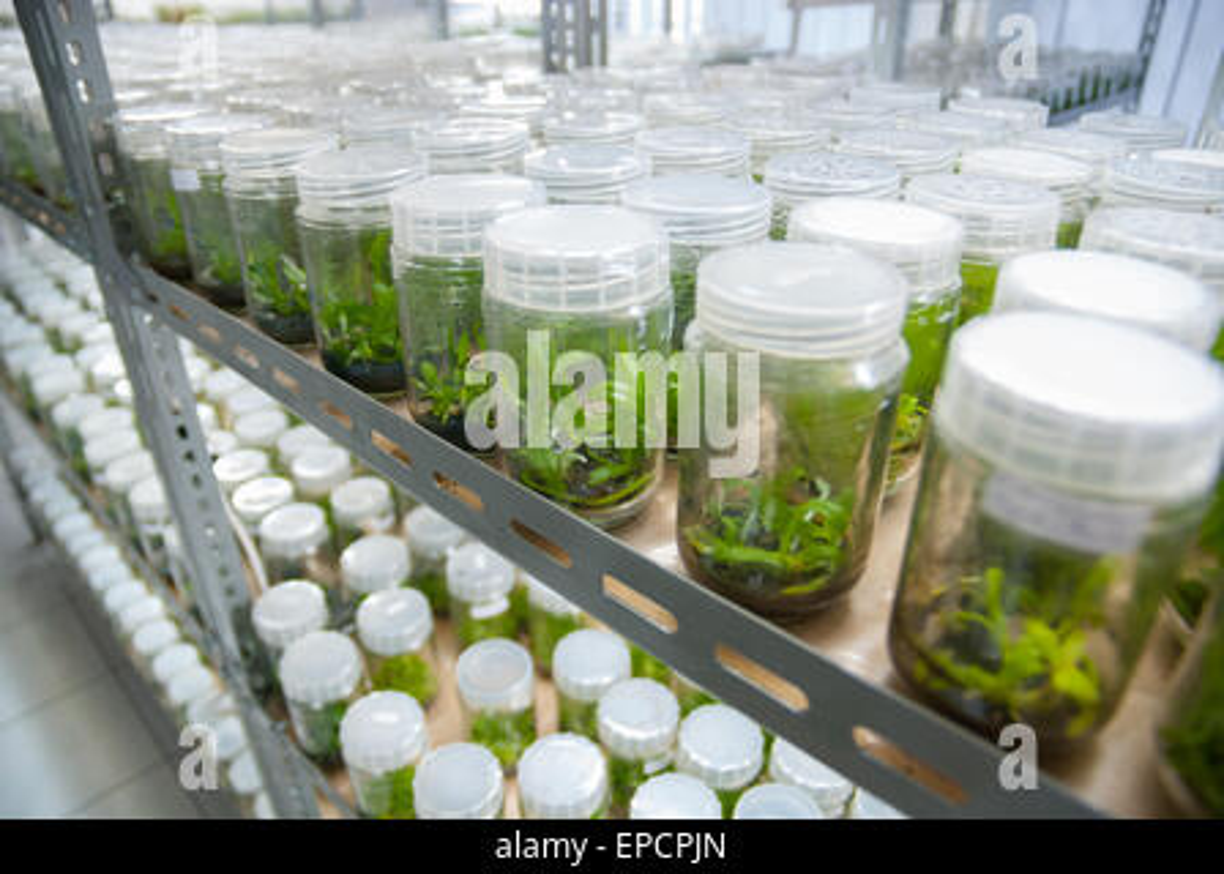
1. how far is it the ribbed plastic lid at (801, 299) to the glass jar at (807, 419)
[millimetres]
Estimated: 45 millimetres.
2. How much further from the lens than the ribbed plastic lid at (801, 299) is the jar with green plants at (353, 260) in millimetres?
Estimated 176 millimetres.
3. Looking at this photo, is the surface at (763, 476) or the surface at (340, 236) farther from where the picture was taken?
Farther: the surface at (340, 236)
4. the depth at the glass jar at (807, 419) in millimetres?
About 315 millimetres.
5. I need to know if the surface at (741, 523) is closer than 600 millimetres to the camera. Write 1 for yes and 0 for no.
1
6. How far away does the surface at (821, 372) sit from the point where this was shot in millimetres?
It's roughly 302 millimetres from the lens.
